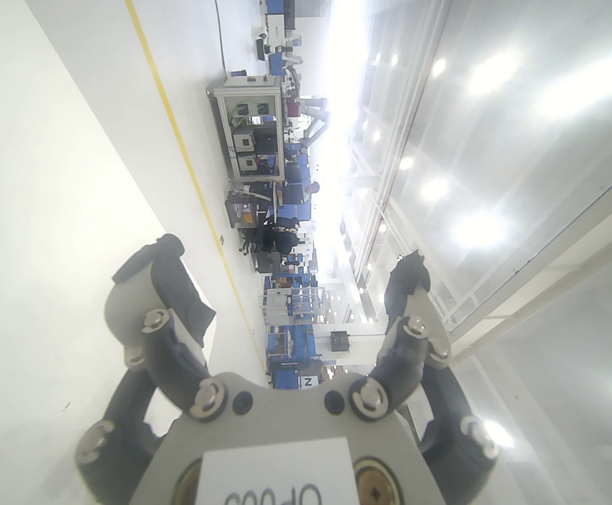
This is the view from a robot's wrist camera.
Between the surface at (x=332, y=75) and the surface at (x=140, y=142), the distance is 5.70m.
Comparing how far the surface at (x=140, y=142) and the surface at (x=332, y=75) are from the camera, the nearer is the surface at (x=140, y=142).
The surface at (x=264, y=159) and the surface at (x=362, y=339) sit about 5.46m from each other.
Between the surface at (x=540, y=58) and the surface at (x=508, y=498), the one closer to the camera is the surface at (x=540, y=58).
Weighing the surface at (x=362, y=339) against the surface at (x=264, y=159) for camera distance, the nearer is the surface at (x=264, y=159).
